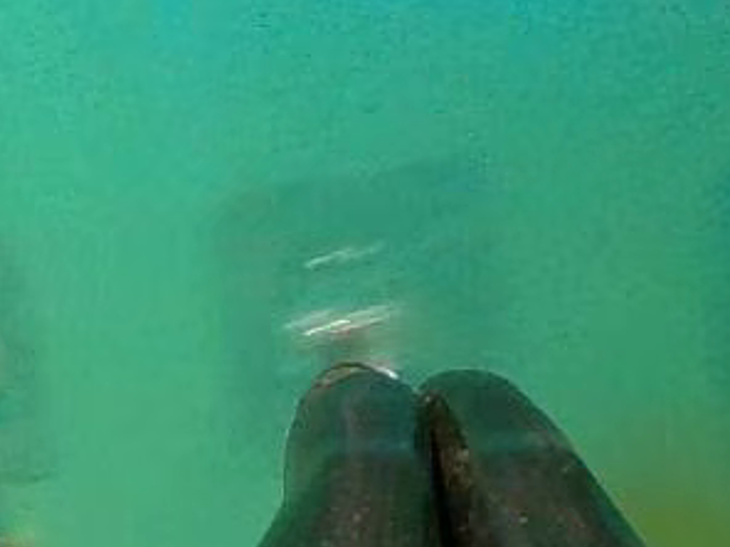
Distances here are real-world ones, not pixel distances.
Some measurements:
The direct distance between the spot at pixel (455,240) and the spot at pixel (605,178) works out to 1.0 inches.
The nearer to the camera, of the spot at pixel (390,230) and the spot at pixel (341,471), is the spot at pixel (341,471).
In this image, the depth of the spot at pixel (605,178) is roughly 6.0 inches.
